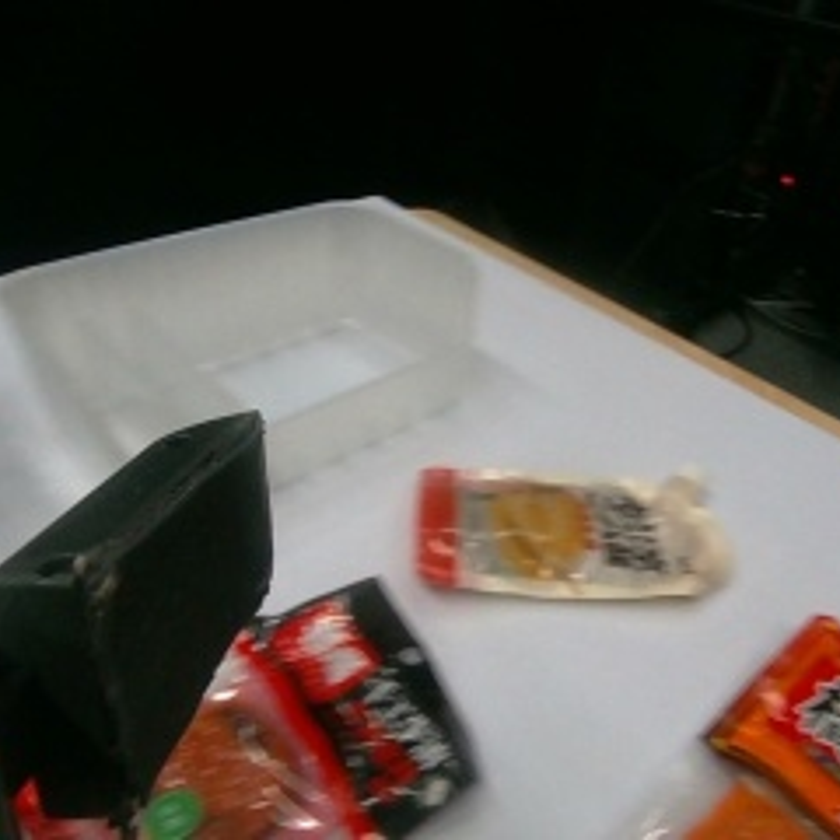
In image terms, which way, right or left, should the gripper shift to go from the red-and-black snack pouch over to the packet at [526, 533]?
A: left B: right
B: right

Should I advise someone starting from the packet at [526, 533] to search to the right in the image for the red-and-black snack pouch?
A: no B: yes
A: no

